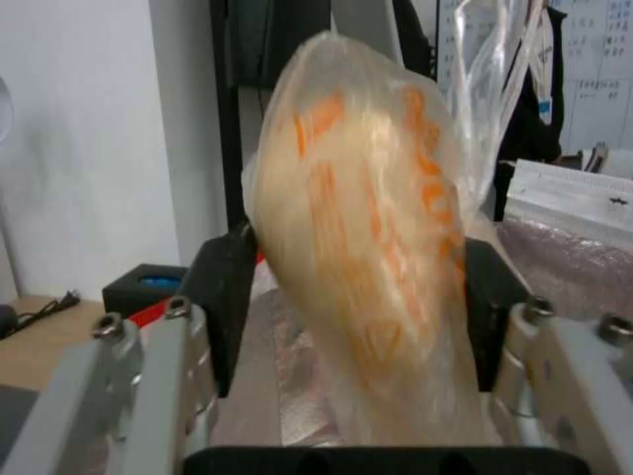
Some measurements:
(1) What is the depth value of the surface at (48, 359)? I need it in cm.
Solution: About 65.8 cm
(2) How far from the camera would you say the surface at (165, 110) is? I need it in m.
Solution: About 0.712 m
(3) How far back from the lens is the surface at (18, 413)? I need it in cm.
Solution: About 54.3 cm
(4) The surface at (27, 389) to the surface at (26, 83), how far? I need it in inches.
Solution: About 21.1 in
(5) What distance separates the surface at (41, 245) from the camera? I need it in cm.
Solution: About 87.4 cm
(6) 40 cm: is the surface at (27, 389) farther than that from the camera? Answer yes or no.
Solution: Yes
